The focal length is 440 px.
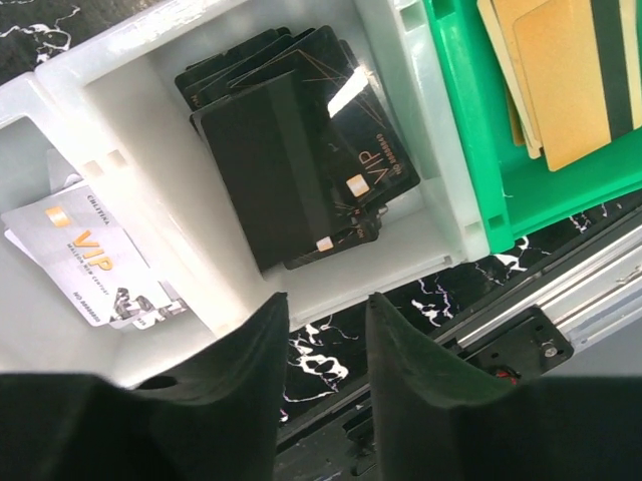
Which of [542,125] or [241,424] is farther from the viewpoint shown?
[542,125]

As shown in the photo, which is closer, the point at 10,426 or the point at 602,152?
the point at 10,426

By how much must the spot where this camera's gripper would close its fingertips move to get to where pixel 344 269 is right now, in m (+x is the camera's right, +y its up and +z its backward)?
(0.012, 0.004, -0.101)

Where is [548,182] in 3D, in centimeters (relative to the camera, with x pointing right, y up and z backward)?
(12.4, 3.1, -23.3)

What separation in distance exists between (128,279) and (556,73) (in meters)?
0.251

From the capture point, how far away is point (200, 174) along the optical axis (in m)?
0.202

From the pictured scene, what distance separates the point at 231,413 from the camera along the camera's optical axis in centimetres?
7.2

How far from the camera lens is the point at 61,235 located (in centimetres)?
23.5

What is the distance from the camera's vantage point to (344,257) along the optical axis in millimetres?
255

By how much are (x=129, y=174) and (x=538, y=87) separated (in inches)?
7.36

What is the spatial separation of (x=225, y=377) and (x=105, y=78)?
12.4cm

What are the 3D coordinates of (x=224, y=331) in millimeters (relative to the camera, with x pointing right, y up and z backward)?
(-44, -42, -201)

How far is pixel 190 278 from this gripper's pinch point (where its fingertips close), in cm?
6.5

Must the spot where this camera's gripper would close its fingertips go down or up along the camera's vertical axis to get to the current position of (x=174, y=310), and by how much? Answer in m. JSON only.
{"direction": "down", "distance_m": 0.023}

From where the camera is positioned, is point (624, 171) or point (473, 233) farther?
point (624, 171)

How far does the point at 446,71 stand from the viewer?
0.478ft

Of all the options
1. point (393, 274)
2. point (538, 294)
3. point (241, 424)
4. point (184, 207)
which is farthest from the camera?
point (538, 294)

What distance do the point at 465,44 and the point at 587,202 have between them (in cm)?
13.7

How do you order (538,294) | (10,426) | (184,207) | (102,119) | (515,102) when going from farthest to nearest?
(538,294) > (515,102) > (184,207) > (102,119) > (10,426)

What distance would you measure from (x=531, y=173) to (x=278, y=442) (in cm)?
30.7

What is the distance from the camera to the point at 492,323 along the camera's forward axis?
0.331 meters

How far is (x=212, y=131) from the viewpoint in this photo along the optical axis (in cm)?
20.6

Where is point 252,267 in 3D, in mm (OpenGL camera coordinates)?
(-35, -14, -223)

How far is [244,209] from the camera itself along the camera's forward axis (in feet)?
0.747

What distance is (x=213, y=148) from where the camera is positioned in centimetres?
21.0

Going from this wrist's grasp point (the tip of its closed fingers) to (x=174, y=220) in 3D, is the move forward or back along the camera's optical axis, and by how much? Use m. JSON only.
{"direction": "forward", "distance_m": 0.018}

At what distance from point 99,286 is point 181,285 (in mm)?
100
